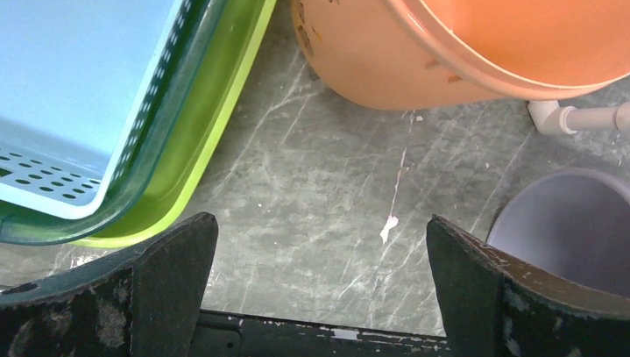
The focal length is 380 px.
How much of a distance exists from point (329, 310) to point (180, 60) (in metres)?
0.302

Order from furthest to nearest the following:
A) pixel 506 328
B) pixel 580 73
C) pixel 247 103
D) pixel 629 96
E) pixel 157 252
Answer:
pixel 629 96 > pixel 247 103 > pixel 580 73 > pixel 157 252 > pixel 506 328

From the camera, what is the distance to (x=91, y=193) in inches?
11.65

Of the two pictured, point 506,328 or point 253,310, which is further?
point 253,310

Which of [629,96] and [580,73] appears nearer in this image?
[580,73]

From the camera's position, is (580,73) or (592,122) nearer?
(580,73)

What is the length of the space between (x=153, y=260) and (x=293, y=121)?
31.7cm

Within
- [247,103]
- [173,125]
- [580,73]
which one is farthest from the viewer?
[247,103]

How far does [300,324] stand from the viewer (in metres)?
0.423

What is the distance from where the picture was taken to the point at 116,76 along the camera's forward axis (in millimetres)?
334

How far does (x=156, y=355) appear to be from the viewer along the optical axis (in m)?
0.103

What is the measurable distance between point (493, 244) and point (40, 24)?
520 millimetres

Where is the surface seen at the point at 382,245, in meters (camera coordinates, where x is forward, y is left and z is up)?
(0.440, -0.079, -0.078)

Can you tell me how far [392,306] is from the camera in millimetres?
448

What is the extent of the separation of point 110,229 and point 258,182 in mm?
146

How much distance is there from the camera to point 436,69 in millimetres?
207

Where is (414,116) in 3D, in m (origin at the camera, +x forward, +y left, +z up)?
(0.438, -0.118, 0.073)

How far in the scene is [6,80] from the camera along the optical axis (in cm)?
31.9

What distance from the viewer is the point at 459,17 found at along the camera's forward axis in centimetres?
43.0

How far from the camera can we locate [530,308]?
0.223 ft

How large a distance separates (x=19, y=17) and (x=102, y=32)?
60 millimetres

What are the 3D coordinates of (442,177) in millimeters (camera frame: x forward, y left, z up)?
(452, -155, 1)

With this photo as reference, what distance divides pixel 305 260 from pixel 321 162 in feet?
0.356
